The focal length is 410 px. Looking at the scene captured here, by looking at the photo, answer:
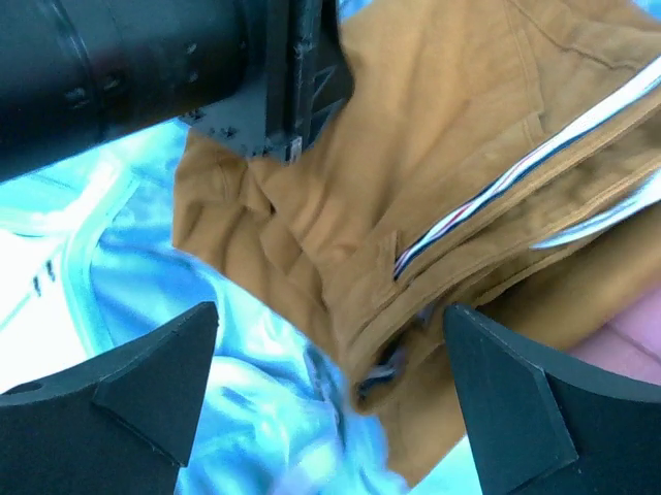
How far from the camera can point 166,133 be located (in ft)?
0.982

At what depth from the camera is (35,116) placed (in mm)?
89

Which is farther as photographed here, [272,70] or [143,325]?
[143,325]

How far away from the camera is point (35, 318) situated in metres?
0.491

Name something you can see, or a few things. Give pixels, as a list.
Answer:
- brown garment (413, 186)

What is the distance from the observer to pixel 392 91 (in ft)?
0.758

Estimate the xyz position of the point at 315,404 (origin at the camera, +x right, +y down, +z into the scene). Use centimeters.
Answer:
(-1.7, 11.5, 30.5)

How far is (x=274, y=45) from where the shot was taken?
0.414 feet

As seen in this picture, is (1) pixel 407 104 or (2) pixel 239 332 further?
(2) pixel 239 332

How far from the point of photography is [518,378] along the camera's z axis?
90mm

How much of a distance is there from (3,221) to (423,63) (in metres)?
0.324

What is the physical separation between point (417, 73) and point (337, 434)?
0.823ft

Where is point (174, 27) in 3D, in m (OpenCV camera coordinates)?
(-0.043, -0.059, 0.105)

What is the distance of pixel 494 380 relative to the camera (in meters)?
0.104

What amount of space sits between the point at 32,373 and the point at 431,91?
528 millimetres

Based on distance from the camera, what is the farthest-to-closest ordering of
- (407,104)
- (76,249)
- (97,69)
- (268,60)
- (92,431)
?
(76,249) → (407,104) → (268,60) → (97,69) → (92,431)

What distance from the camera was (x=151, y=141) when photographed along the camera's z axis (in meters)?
0.299

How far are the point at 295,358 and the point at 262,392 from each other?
0.035 meters
